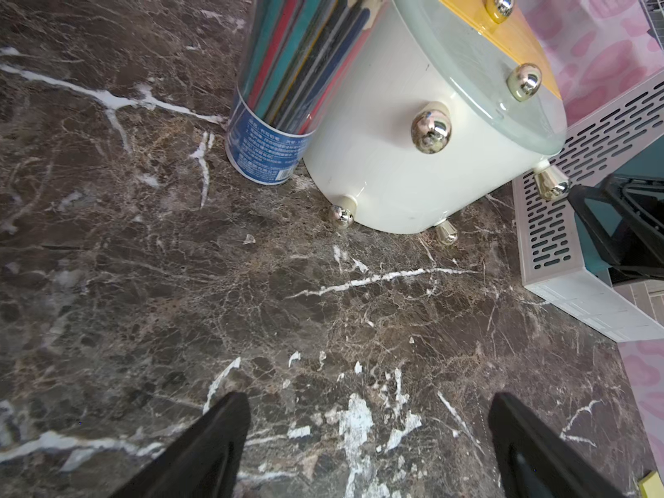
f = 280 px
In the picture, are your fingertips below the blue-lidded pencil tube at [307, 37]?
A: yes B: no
A

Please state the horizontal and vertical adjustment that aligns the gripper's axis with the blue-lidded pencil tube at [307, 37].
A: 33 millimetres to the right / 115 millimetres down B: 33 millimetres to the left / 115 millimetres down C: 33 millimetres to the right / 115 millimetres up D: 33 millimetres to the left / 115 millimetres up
D

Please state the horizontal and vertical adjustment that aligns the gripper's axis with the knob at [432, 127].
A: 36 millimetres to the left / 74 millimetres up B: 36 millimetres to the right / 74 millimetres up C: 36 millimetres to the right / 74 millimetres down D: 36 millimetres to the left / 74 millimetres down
B

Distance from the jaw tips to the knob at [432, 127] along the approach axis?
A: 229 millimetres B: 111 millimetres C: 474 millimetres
B

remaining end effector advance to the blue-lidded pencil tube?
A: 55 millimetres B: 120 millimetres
B

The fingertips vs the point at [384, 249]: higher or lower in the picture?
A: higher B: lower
B

